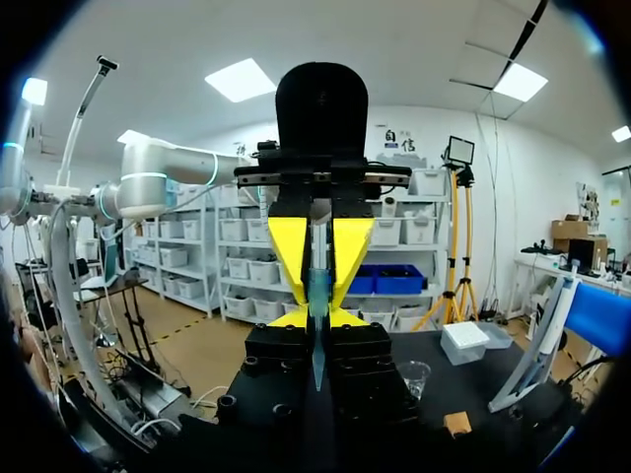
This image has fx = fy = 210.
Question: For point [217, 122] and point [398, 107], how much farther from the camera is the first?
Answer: About 0.36 metres

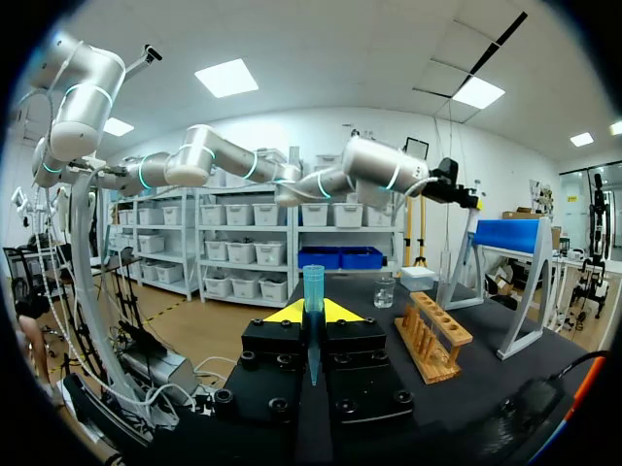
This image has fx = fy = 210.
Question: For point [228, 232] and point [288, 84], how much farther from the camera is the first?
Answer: About 0.61 metres

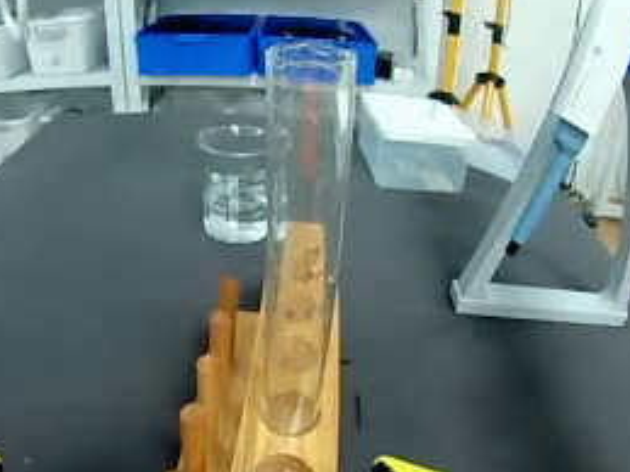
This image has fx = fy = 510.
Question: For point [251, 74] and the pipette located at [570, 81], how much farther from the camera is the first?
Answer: About 1.51 metres

